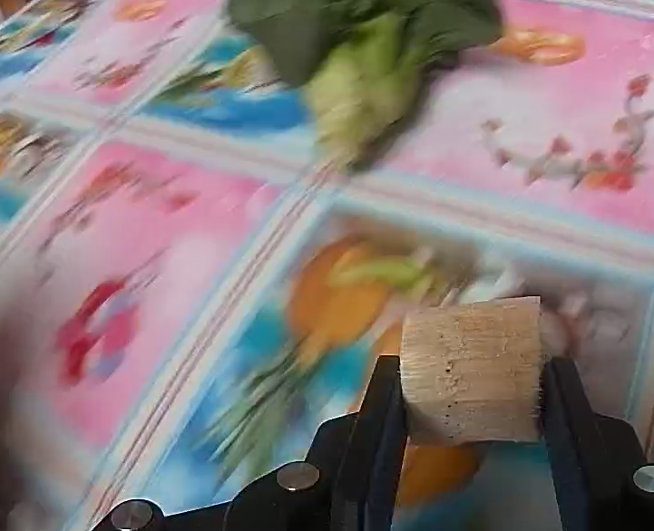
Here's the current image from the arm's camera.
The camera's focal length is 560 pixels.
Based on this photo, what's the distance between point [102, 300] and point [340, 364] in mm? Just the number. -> 102
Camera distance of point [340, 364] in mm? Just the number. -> 169
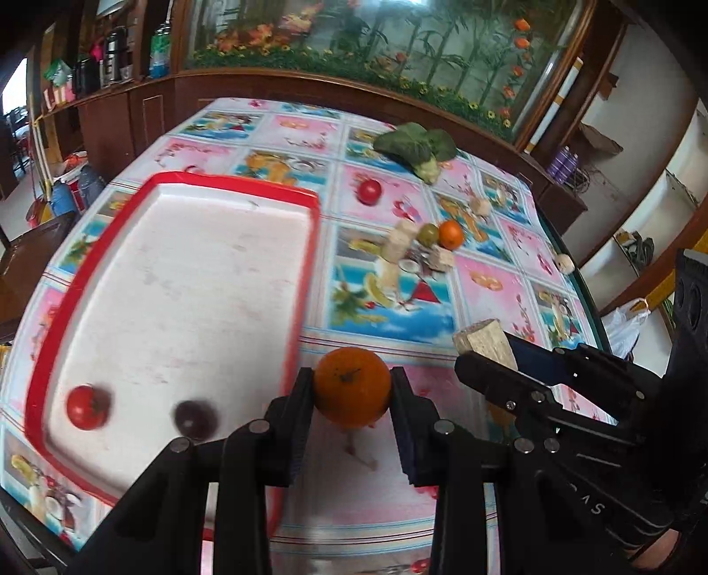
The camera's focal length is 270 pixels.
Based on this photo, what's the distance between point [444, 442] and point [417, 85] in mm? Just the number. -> 1356
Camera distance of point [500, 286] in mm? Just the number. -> 303
